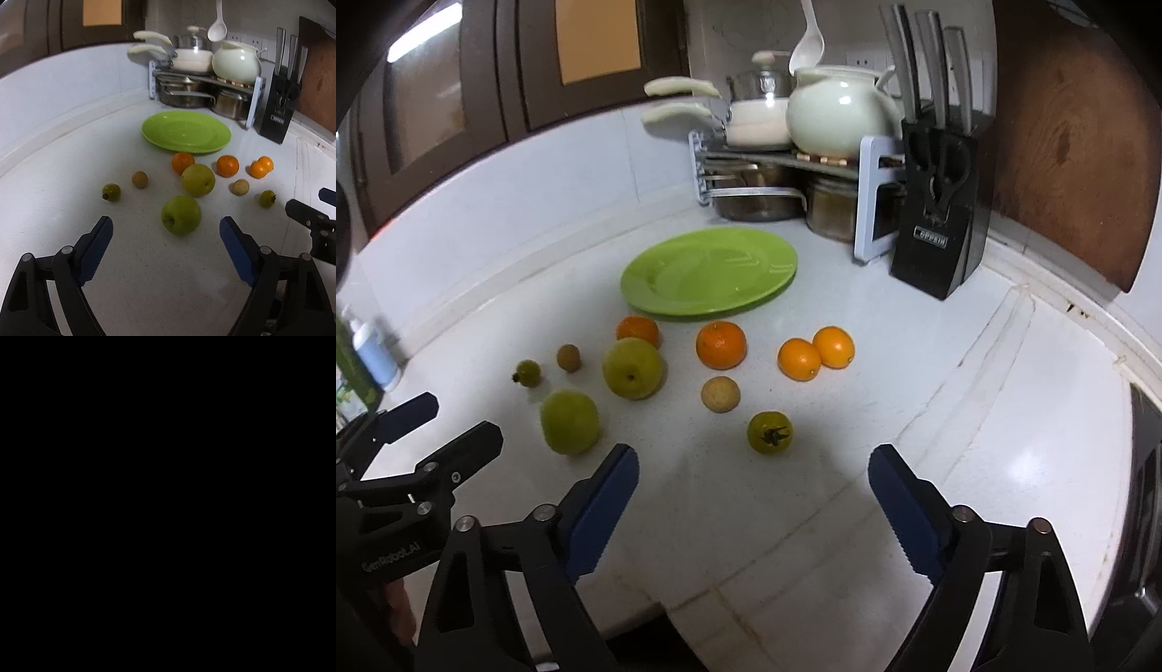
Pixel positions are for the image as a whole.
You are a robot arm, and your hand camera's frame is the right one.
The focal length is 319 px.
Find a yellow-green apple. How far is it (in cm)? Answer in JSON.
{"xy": [633, 368], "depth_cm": 22.7}
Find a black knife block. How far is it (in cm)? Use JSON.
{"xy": [937, 227], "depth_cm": 29.0}
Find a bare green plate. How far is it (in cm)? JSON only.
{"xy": [707, 272], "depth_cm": 38.8}
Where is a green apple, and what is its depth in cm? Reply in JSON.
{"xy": [570, 422], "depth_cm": 19.1}
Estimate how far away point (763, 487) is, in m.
0.191
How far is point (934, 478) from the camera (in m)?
0.181
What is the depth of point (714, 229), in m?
0.454
